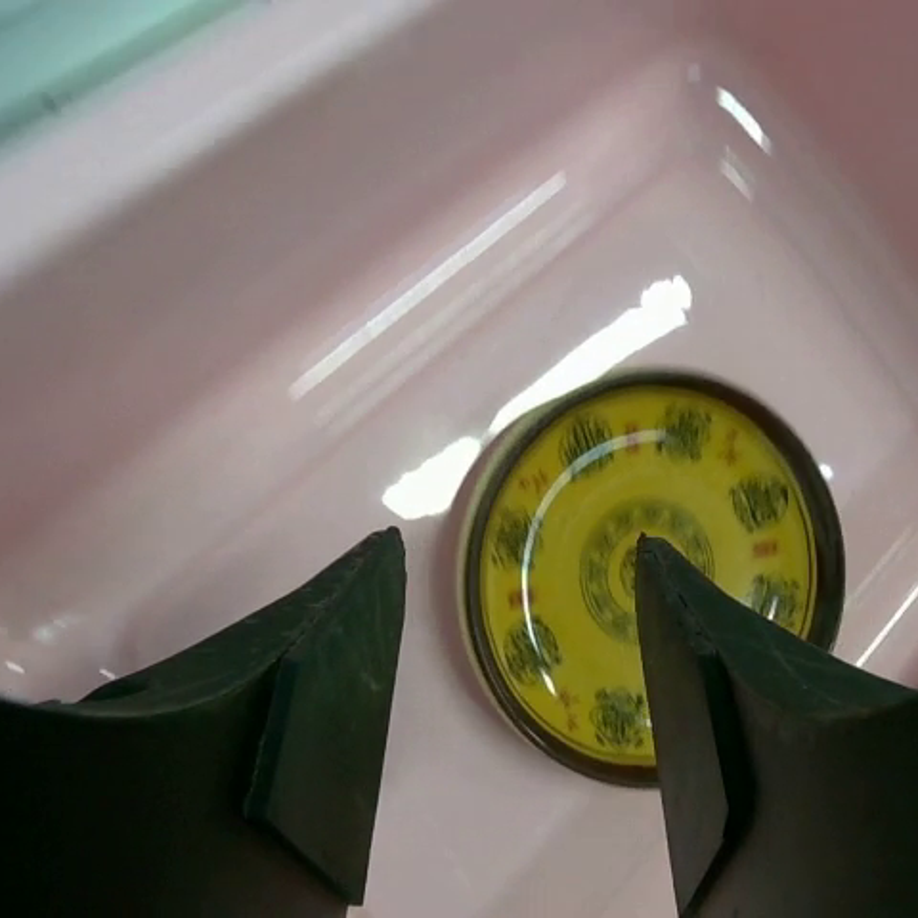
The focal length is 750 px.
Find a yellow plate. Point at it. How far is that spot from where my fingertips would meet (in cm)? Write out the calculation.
Where the fingertips would meet: pixel (524, 553), depth ≈ 14.9 cm
Yellow plate: pixel (676, 458), depth ≈ 27.9 cm
Forward = object depth − fingertip depth = 27.9 − 14.9 = 13.0 cm
Right of the fingertips ≈ 5.1 cm
Down from the fingertips ≈ -1.9 cm
Straight-line distance = √(forward² + right² + down²) = √(13.0² + 5.1² + (-1.9)²) = 14.1 cm
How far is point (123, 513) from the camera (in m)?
0.233
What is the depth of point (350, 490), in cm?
25.8
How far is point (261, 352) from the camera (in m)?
0.243
